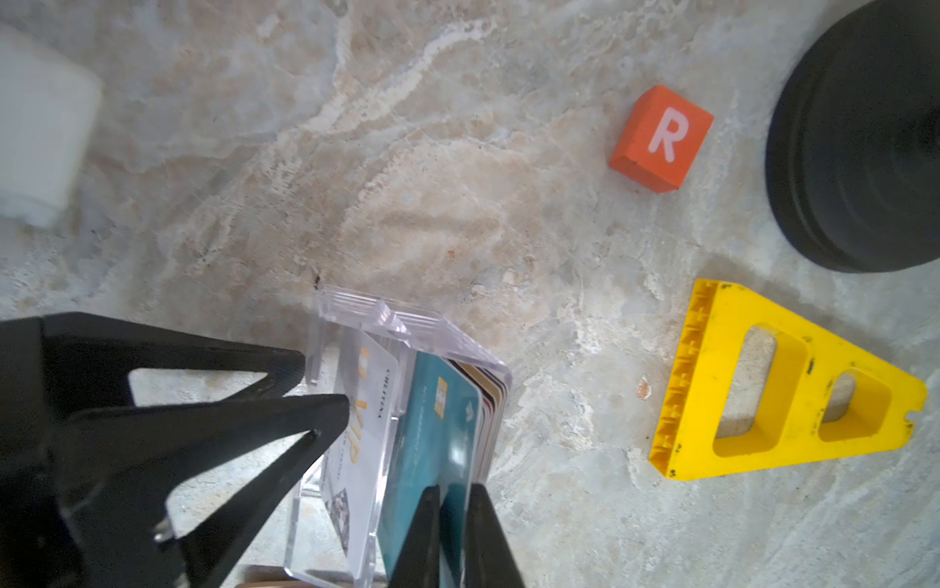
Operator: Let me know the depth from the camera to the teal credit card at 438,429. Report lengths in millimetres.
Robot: 99 millimetres
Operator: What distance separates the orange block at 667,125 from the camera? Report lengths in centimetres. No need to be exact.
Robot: 14 centimetres
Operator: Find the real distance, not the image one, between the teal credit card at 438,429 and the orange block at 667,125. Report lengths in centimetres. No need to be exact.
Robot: 15 centimetres
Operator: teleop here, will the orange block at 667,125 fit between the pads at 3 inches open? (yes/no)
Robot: yes
